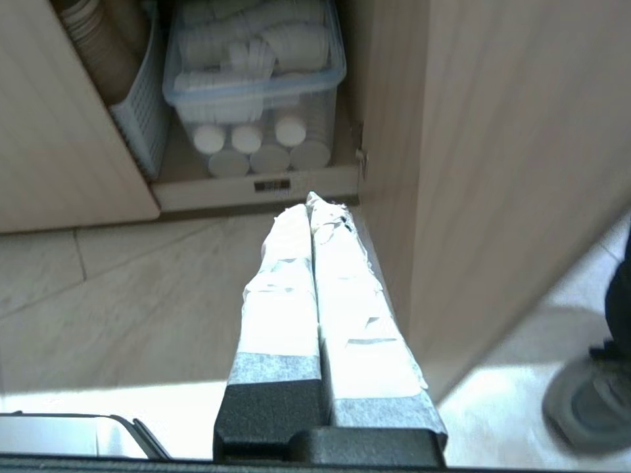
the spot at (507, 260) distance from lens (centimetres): 33.9
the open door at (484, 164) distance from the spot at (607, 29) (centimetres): 14.1
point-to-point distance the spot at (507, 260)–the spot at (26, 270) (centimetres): 92.7
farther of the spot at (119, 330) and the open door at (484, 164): spot at (119, 330)
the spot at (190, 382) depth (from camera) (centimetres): 72.5
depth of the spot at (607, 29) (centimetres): 20.9
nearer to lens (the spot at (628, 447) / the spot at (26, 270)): spot at (628, 447)
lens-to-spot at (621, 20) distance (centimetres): 20.1
